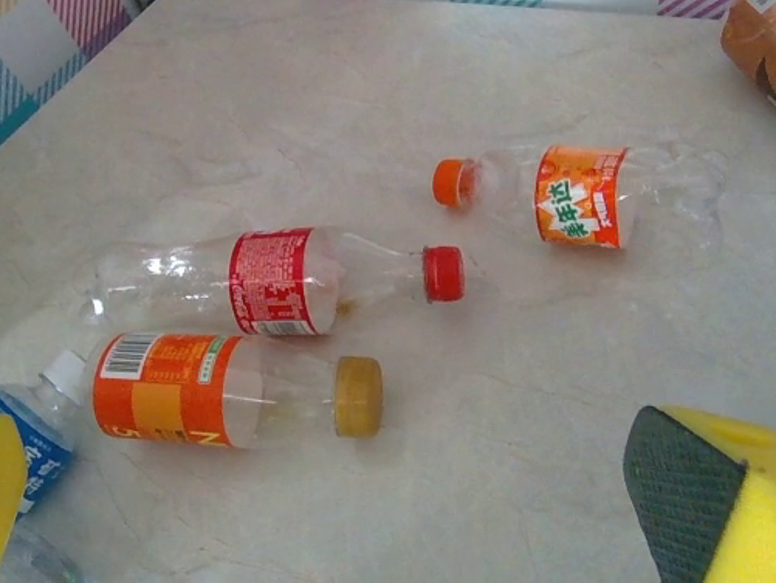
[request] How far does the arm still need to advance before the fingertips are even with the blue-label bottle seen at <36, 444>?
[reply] 17.3 cm
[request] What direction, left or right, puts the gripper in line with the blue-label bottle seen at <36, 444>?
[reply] Left
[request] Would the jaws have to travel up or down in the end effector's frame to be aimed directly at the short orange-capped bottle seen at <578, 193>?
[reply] Down
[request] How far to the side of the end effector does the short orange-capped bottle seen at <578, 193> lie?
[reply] Right 13.5 cm
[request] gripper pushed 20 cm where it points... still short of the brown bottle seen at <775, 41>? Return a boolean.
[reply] True
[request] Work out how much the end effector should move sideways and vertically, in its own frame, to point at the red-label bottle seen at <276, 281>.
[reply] Left 2.4 cm, then down 10.9 cm
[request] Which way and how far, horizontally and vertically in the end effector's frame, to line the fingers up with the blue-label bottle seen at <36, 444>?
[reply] Left 15.5 cm, then down 18.7 cm
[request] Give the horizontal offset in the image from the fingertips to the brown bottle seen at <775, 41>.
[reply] Right 26.0 cm
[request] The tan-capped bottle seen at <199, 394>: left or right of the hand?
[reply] Left
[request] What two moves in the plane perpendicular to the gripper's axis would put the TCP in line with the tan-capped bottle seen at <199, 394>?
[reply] Left 6.1 cm, then down 14.5 cm
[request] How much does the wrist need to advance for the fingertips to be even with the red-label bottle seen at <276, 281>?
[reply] 21.6 cm
